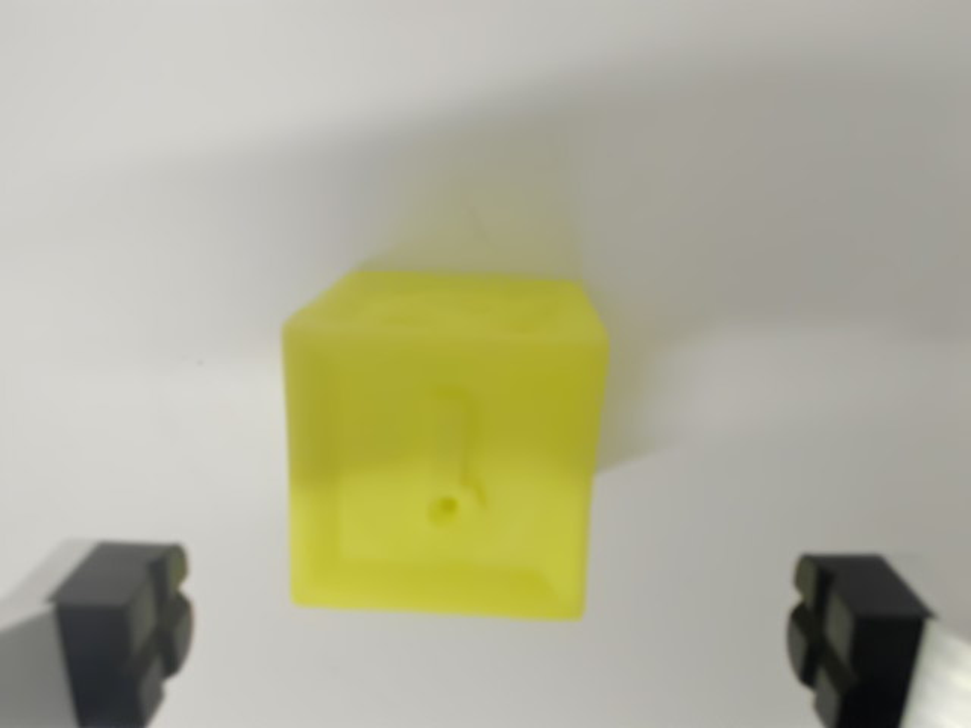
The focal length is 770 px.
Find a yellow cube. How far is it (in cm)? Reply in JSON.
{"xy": [446, 393], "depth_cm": 13.6}
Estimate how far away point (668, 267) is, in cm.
18.0
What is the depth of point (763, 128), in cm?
17.1
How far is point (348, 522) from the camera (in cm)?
14.3
